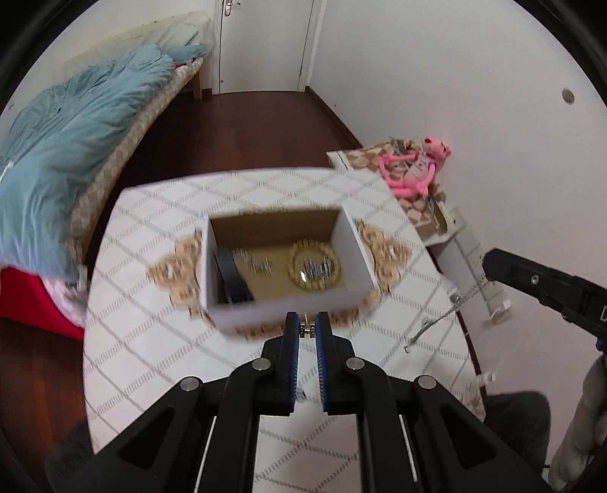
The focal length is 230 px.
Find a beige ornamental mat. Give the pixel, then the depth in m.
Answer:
(383, 247), 0.363 m

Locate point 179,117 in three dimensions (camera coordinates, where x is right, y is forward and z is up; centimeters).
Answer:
(-99.5, 139.6, 110.5)

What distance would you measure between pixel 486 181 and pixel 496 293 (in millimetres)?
363

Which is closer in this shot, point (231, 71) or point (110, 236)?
point (110, 236)

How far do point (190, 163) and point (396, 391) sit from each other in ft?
4.369

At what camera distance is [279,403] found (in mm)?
65

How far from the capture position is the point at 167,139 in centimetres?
119.8

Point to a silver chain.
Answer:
(440, 316)

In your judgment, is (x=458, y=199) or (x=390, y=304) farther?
(x=458, y=199)

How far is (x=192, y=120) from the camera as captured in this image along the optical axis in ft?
4.513

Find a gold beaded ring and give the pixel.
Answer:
(314,266)

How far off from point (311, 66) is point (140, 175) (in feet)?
6.065

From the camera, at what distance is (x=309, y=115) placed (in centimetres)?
159.2

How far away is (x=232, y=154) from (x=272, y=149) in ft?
0.760

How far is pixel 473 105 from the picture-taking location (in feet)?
1.632

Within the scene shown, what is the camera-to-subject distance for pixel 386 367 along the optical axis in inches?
10.11

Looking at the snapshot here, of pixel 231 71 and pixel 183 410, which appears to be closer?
pixel 183 410

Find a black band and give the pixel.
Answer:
[234,278]

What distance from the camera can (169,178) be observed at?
1.000 meters

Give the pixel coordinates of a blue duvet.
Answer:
[76, 124]

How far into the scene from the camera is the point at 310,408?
0.220 m

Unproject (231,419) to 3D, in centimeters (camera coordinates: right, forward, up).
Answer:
(-2.1, 5.2, -4.6)

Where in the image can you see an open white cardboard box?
[224,303]
